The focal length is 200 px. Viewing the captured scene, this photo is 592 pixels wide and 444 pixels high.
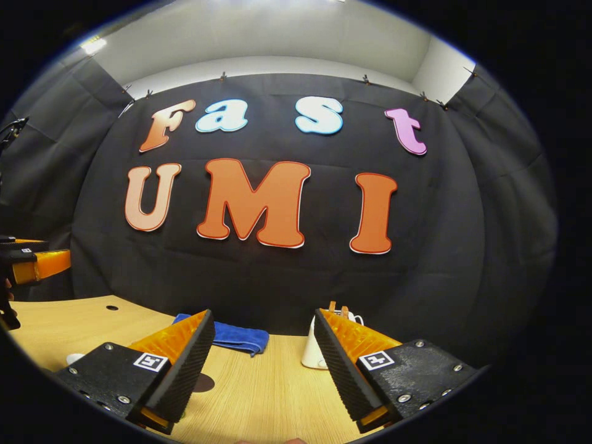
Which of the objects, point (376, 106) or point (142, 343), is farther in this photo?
point (376, 106)

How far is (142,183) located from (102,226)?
30.2cm

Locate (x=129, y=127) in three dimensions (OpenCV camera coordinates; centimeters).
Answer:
(-81.2, -57.2, 62.3)

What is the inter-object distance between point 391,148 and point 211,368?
0.960 meters

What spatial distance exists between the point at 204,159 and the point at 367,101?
0.750 metres

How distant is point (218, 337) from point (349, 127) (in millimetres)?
922

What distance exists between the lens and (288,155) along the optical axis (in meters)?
0.623

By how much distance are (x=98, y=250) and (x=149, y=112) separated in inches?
31.82

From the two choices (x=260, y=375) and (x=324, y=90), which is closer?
(x=260, y=375)

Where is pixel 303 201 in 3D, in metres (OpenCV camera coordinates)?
(0.024, -0.071, 0.595)

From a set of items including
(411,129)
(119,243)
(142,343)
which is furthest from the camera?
(411,129)

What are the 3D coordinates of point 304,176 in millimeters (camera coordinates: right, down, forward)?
(31, -161, 605)

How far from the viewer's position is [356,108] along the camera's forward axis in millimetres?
675

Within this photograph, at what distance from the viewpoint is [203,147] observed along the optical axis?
621mm

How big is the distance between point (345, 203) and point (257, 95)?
0.638m

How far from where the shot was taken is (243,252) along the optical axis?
57.1 centimetres

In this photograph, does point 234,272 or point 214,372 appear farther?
point 234,272

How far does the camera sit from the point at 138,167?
0.594 m

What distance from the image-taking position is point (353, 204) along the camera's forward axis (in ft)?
1.970

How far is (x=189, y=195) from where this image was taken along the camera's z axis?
1.922 feet

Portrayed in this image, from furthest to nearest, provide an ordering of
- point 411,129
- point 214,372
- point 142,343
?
point 411,129, point 214,372, point 142,343

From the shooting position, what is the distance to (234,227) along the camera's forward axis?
22.64 inches

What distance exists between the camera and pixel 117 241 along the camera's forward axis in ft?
1.803
